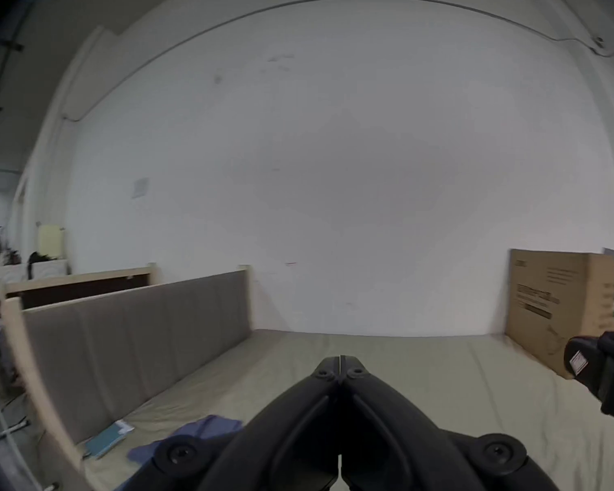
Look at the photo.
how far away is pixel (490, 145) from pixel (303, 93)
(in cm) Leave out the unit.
117.9
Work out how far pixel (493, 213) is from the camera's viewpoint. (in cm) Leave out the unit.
99.9
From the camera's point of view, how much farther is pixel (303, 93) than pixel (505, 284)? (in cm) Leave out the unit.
31.0
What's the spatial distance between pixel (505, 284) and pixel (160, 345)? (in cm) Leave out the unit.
166.5
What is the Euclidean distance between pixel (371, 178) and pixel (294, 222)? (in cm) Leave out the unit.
48.4
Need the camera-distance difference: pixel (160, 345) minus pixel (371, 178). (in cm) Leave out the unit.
-53.3
